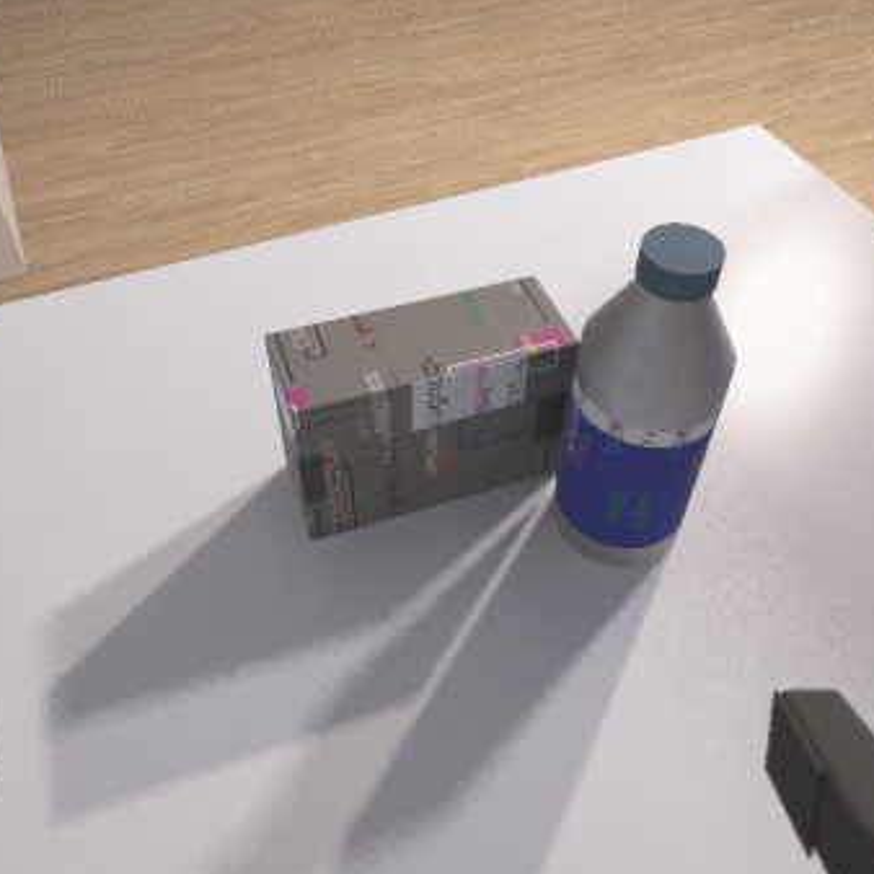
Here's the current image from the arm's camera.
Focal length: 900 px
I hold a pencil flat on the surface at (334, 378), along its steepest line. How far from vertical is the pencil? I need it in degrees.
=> 90°.
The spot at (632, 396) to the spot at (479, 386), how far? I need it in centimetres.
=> 7.3 centimeters.
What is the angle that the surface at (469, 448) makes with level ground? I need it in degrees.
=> 90°.
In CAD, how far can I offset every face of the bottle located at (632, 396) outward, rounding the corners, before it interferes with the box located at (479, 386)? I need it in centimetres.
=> 0.5 centimeters.
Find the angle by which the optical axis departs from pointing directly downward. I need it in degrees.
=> 41°.
